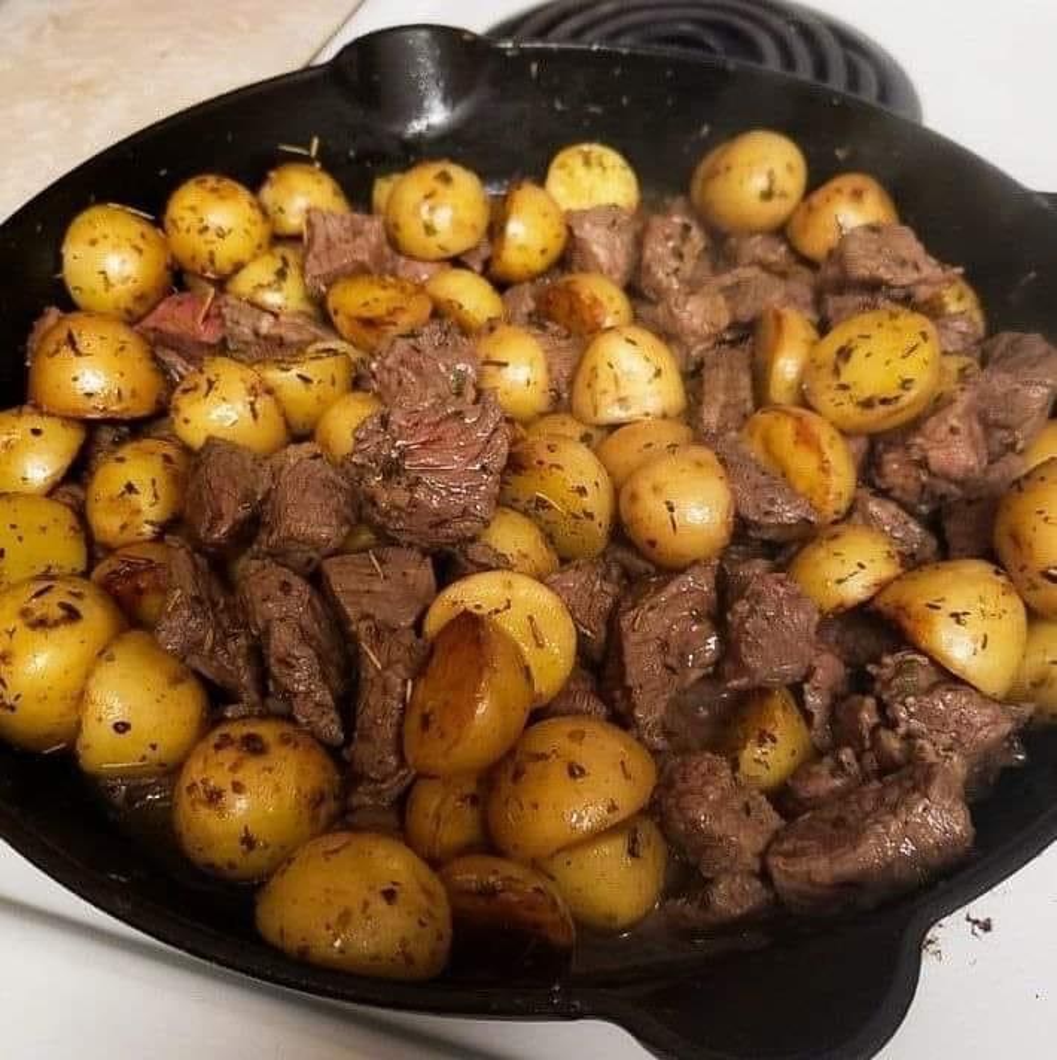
(1) From the camera, how far is the baby potato seen at [358, 908]? [cm] Answer in a sentence.
Solution: The depth is 34.4 centimeters.
(2) Of the point at [39, 215] and the point at [572, 819], which has the smaller depth? Tell me briefly.
Solution: Should be the point at [572, 819].
(3) distance from camera to the seared steak piece seen at [873, 841]? [cm] Tell me briefly.
Solution: About 36.2 centimeters from the camera.
(4) What's the distance between the point at [39, 215] and the baby potato seen at [358, 908]? [cm] Tell me briefly.
Solution: Around 23.7 centimeters.
